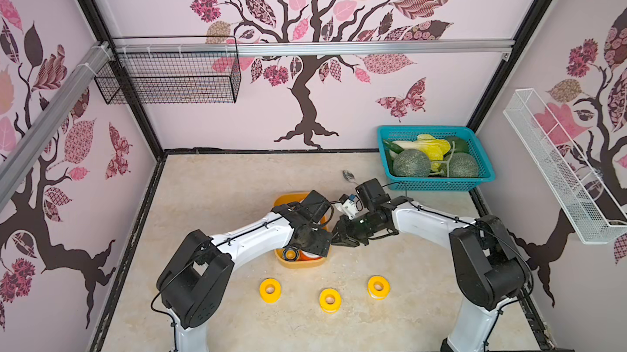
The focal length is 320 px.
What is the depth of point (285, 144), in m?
1.250
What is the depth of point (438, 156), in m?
1.101
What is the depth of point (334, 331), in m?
0.824
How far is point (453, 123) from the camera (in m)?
1.191
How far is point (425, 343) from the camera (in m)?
0.804
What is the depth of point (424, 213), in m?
0.630
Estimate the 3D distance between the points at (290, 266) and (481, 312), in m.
0.511
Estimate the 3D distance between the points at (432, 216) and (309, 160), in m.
0.662
